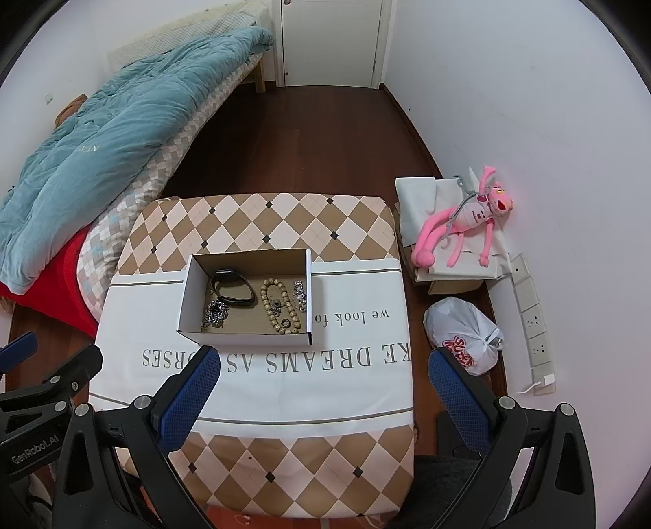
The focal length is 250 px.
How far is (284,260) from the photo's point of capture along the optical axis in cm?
36.3

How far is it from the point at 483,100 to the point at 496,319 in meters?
0.826

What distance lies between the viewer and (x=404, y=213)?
0.838m

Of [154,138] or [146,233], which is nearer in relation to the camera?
[146,233]

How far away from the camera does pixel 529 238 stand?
555mm

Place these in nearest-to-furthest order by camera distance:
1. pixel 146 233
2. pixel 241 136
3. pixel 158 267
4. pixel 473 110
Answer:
pixel 158 267, pixel 146 233, pixel 473 110, pixel 241 136

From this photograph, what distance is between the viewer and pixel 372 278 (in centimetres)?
40.4

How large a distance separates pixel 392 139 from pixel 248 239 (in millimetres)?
1359

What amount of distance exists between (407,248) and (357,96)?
166.2cm

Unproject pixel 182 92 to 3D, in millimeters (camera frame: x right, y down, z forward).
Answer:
(-468, -616, 569)

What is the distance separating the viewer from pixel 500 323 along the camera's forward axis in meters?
0.708

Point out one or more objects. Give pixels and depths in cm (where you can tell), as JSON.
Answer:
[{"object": "cloth-covered table", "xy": [346, 366], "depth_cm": 33.8}, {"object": "wooden bead bracelet", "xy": [281, 305]}, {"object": "teal quilt", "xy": [94, 151]}, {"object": "open cardboard box", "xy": [191, 301], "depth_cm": 32.6}, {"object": "black watch band", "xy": [234, 291]}, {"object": "white plastic bag", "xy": [464, 334], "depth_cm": 64.3}]

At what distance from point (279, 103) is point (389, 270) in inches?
72.37

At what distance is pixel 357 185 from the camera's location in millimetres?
1154

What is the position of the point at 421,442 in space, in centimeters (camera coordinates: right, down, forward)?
(31.7, 53.7, 63.5)

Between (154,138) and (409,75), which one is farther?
(409,75)

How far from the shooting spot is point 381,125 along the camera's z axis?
1.460 meters

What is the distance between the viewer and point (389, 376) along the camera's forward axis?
332mm
